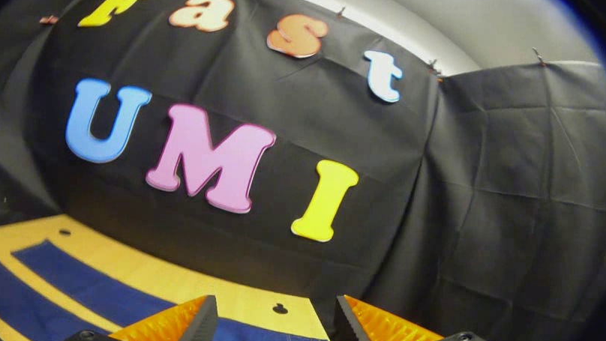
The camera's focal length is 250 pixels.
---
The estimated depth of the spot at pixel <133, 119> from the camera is 65.7 cm.
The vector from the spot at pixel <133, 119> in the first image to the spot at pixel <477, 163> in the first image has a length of 121.2 cm.
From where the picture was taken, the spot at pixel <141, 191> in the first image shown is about 67.1 cm away.
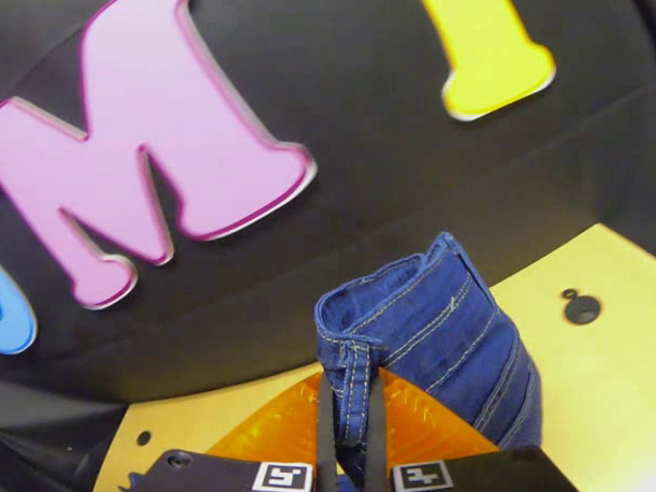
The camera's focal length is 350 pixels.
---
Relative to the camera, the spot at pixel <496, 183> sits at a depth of 46.8 cm.
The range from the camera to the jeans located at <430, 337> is 14.1 cm.
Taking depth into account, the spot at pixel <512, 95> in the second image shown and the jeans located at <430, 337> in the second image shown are 42.4 cm apart.
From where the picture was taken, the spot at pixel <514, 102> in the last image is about 38.8 cm away.
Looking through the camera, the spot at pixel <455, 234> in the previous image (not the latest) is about 68.9 cm away.
